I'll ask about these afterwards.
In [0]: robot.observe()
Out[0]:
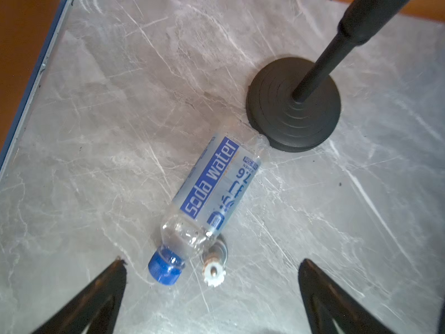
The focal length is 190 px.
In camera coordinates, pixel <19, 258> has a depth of 20.1 centimeters.
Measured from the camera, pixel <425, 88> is 26.1 centimeters away.
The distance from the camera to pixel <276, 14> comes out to 26.7 centimeters.
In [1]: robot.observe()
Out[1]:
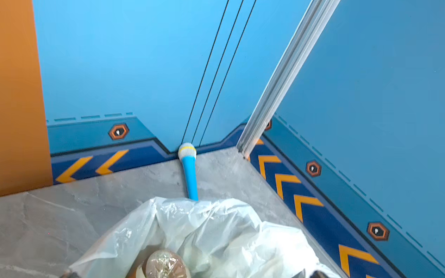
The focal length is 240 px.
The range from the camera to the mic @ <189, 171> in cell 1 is 60.8 centimeters.
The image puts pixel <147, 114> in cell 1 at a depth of 52.0 centimeters.
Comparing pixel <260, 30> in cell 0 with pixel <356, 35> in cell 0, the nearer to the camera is pixel <356, 35> in cell 0.
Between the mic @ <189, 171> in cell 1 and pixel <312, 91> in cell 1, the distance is 39.1 centimeters.
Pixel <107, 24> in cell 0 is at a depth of 25.2 centimeters.
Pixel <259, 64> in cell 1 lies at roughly 65.6 centimeters from the camera.
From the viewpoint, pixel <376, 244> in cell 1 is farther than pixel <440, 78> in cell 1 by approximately 10.4 centimeters.
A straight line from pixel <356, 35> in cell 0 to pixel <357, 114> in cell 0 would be 14.9 centimeters long.
